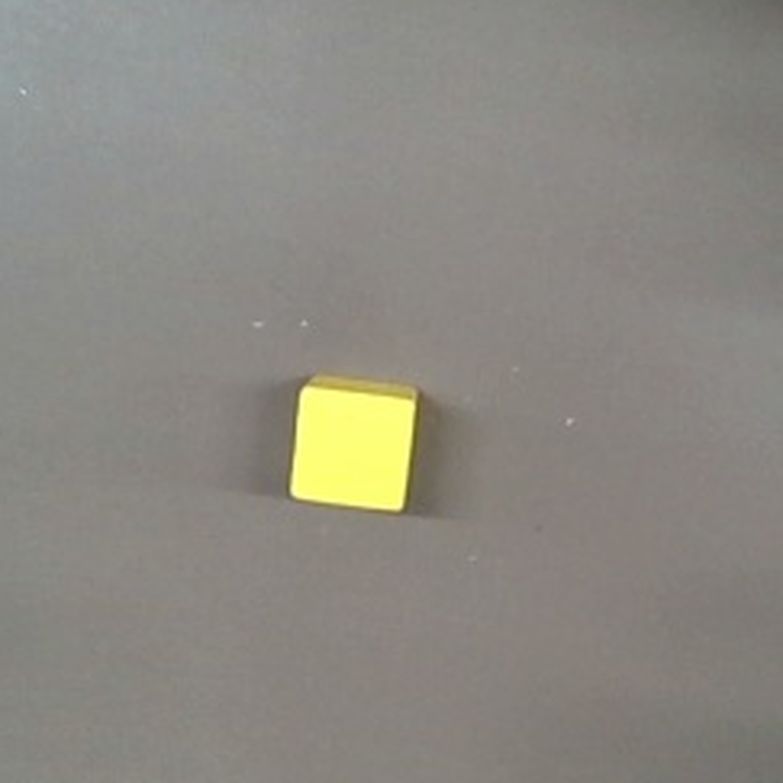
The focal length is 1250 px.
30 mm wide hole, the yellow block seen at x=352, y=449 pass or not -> no
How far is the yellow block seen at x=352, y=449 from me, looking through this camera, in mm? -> 540
